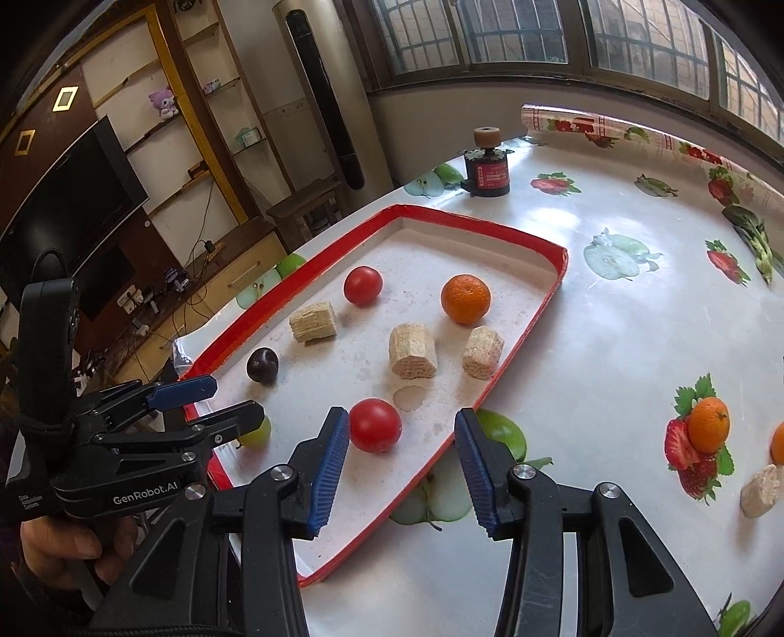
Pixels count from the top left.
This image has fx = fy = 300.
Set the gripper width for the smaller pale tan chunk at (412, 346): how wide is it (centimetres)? The smaller pale tan chunk at (412, 346): about 3.0 centimetres.
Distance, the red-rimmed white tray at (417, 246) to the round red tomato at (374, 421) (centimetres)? I get 20.5 centimetres.
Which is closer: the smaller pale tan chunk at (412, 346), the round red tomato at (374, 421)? The round red tomato is in front.
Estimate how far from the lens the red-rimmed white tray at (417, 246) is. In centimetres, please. 30.7 centimetres.
